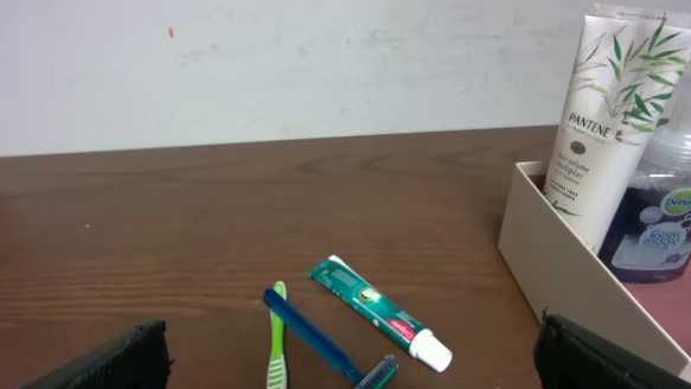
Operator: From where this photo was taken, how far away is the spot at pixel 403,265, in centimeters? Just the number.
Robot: 35.7
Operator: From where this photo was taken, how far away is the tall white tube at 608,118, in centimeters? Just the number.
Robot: 23.9
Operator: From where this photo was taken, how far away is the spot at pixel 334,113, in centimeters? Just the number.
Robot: 59.6
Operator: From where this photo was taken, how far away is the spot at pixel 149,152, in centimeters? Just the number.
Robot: 59.6
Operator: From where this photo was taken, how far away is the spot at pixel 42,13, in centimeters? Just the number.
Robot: 50.4
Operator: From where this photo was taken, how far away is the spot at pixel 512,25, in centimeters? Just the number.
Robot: 54.1
